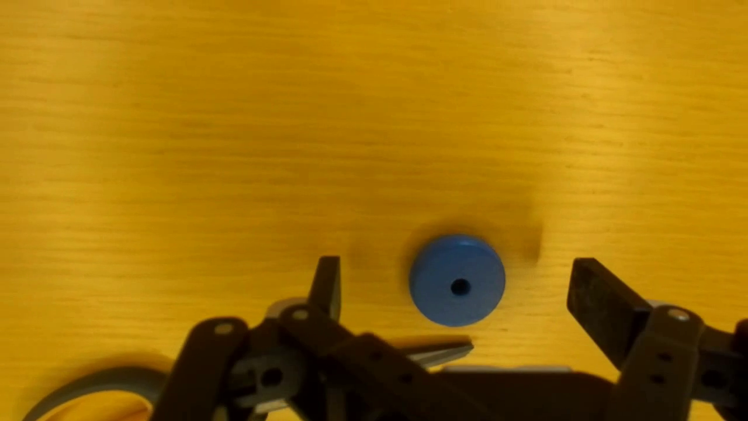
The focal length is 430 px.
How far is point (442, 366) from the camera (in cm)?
19.0
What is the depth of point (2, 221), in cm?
15.9
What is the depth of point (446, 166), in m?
0.16
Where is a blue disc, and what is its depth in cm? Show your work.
Pixel: (458, 278)
Opposite edges: (409, 280), (505, 280)
Size in pixels = 505 - 409 = 96 px
True size ≈ 3.7 cm
Depth = focal length * true size / size in pixels = 430 * 3.7 / 96 = 16.6 cm
